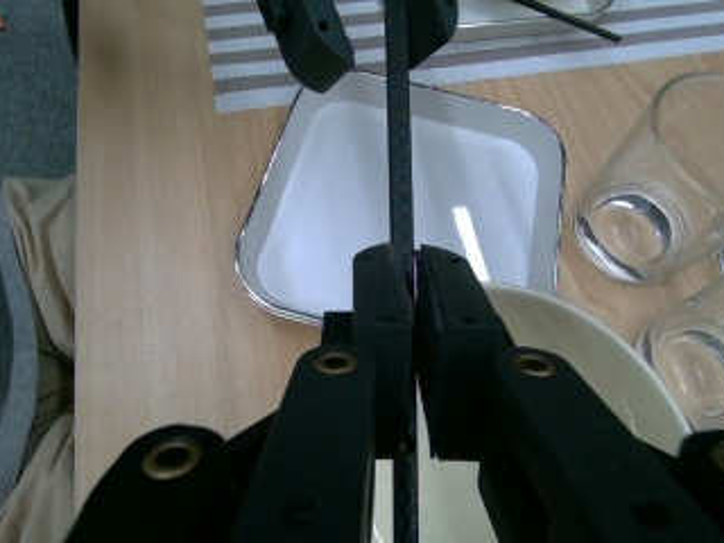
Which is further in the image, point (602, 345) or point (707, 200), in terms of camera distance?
point (707, 200)

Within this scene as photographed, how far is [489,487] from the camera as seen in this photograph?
7.5 cm

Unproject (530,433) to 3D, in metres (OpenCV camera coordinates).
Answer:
(0.021, 0.020, 0.060)

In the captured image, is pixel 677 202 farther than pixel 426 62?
No

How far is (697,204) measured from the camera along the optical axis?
0.194 meters

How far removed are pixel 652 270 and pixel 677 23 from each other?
0.744ft

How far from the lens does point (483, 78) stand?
317 millimetres

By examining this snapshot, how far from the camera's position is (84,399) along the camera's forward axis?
21.7 centimetres

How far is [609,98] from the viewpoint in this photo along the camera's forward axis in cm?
31.8

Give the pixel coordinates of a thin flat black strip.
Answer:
(399,145)

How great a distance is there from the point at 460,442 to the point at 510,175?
8.92 inches

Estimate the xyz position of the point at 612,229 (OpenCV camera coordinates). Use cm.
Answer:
(12.2, -2.0, 23.8)

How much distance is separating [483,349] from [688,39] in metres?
0.388

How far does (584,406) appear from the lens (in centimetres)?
6.3

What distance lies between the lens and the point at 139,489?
5.3 centimetres

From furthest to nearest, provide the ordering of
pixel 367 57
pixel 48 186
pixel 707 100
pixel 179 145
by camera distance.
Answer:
pixel 48 186, pixel 367 57, pixel 179 145, pixel 707 100

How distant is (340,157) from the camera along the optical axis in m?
0.276

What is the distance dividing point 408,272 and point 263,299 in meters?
0.128
